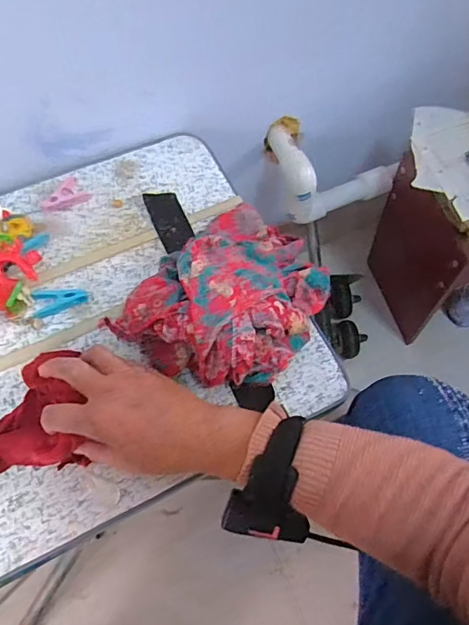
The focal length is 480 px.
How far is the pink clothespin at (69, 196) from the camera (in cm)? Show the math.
Edges: (43, 211), (89, 193)
Physical size ~ 5.8 cm
Apparent size = sqrt((89 - 43)**2 + (211 - 193)**2) = 49 px
Depth = focal length * physical size / apparent size = 480 * 5.8 / 49 = 56.8 cm
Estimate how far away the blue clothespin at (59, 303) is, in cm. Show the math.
Edges: (31, 297), (89, 294)
Physical size ~ 6.0 cm
Apparent size = sqrt((89 - 31)**2 + (297 - 294)**2) = 58 px
Depth = focal length * physical size / apparent size = 480 * 6.0 / 58 = 49.7 cm
